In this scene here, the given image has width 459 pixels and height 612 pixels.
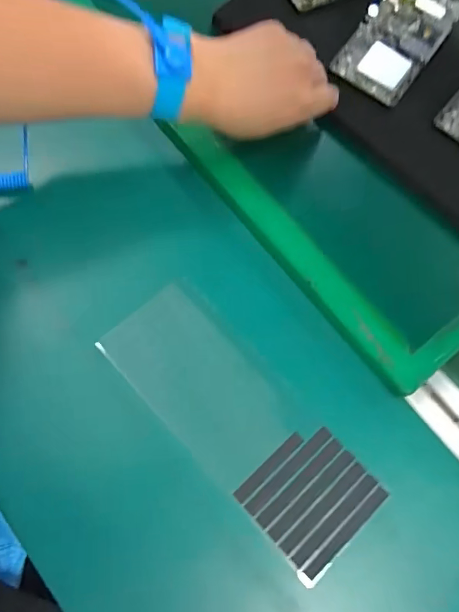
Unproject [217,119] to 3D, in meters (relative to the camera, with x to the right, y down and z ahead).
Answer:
(-0.013, -0.143, 0.357)

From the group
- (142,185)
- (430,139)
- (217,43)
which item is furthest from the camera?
(430,139)

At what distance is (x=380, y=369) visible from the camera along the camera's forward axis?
1.167 feet

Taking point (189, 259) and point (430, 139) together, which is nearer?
point (189, 259)

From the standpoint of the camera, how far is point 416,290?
38.7 cm

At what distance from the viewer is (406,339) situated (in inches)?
14.46

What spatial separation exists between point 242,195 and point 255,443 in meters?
0.211

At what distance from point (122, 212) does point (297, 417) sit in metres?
0.231

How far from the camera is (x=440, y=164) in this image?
432 mm

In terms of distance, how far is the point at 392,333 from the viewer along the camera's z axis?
367mm

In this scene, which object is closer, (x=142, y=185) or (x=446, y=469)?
(x=446, y=469)

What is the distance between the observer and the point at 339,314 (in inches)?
14.48

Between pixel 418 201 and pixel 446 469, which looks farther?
pixel 418 201

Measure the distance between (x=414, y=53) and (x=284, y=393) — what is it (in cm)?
34.8

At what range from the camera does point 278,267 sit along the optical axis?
377 mm

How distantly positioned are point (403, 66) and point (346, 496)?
0.390 m

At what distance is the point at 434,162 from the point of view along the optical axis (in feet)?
1.416

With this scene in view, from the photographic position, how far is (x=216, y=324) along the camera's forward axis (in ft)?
1.187

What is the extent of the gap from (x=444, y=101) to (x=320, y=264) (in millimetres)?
202

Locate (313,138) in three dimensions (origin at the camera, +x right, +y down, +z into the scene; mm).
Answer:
(73, -150, 427)

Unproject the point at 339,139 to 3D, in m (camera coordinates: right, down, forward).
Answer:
(0.097, -0.148, 0.429)

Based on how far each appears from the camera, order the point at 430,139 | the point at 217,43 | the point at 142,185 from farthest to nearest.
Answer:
the point at 430,139
the point at 142,185
the point at 217,43
